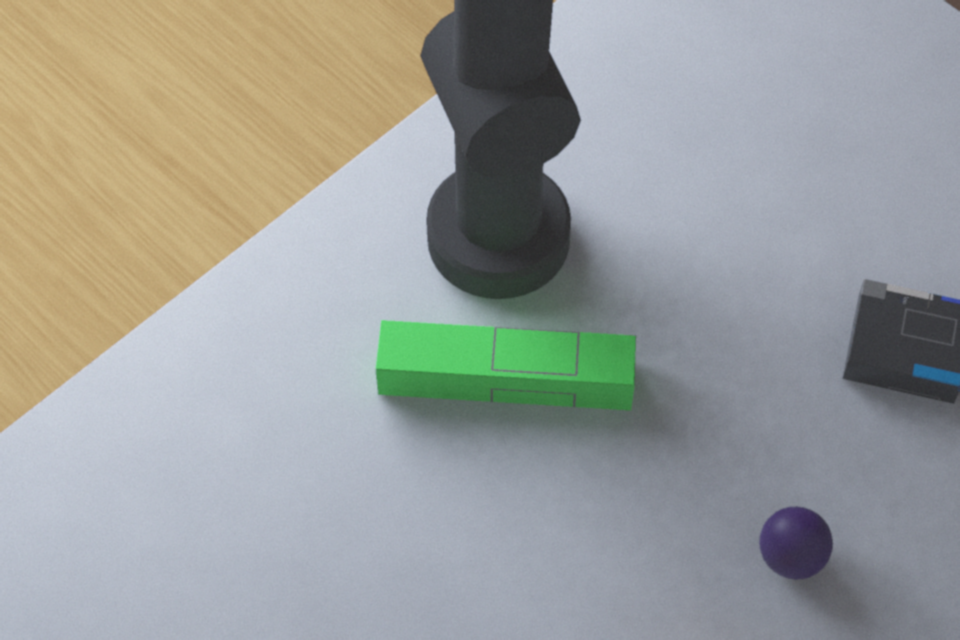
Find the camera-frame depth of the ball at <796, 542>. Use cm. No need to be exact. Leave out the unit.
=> 132
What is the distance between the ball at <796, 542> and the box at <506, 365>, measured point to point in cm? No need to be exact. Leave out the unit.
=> 24
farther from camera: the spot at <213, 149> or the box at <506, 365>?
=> spot at <213, 149>
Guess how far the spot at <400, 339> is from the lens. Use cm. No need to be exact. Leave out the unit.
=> 141
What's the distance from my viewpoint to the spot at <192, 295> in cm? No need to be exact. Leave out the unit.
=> 147
